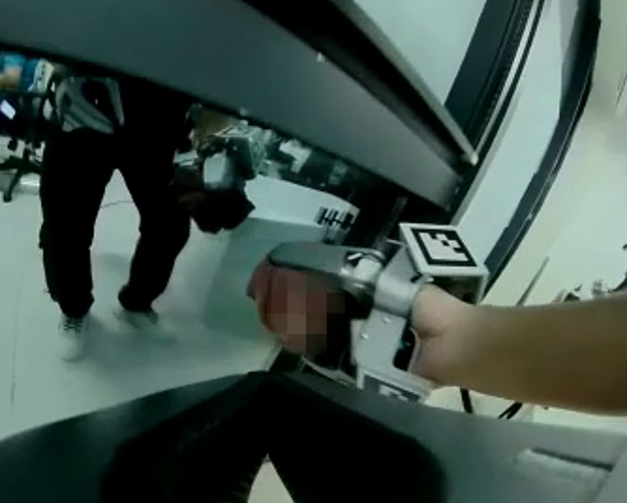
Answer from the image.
From where the picture was taken, point (383, 385) is about nineteen centimetres away.
Measured from the camera, point (410, 346) is twenty-two centimetres away.
Point (436, 235) lies at roughly twenty-seven centimetres from the camera.
A string stretched from point (383, 385) to point (397, 254) would measure eleven centimetres.
From point (457, 346) to point (94, 316) it is one hundred twenty-four centimetres.
Along the camera's viewing axis, point (397, 254) is twenty-five centimetres out.
Comparing how far point (457, 346) and point (342, 306) are from the camera, the nearer is point (457, 346).
